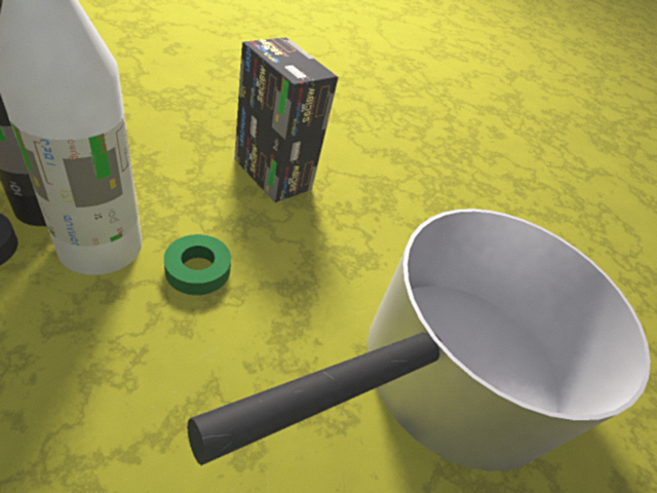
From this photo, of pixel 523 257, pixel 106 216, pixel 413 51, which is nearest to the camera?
pixel 106 216

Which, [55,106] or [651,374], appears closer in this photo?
[55,106]

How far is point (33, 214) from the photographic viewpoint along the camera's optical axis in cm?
42.2

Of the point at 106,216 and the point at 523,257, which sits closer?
the point at 106,216

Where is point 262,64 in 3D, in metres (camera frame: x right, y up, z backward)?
(-0.068, 0.188, -0.450)

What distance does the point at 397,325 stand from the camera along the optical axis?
34.1 cm

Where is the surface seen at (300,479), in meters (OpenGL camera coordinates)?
(-0.021, -0.175, -0.327)

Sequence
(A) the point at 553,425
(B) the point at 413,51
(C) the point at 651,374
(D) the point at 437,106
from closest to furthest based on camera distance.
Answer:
(A) the point at 553,425
(C) the point at 651,374
(D) the point at 437,106
(B) the point at 413,51

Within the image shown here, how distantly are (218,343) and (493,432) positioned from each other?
234 millimetres

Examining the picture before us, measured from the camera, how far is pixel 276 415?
21.8 cm

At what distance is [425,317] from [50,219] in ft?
1.176

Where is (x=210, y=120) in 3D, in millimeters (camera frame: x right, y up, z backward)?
(-168, 180, -623)

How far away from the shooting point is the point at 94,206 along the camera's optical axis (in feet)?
1.165

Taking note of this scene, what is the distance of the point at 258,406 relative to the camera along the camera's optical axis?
216 millimetres

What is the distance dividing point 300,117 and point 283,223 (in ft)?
0.402

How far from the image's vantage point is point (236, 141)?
55.0cm

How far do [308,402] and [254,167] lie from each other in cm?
36.7

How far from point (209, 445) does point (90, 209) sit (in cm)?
24.3

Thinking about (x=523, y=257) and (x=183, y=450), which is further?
(x=523, y=257)

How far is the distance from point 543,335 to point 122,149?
1.425 ft

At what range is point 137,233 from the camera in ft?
1.379

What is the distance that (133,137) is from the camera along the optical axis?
56.2 cm

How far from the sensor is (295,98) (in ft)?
1.427
